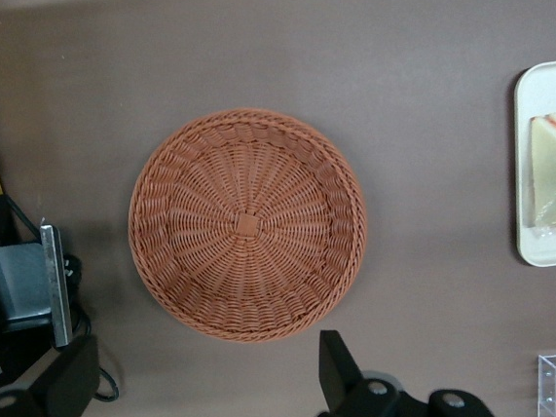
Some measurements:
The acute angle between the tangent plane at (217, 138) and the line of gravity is 34°.
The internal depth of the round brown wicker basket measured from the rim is 5 centimeters.
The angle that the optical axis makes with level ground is 80°.
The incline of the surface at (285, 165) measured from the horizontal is 5°.
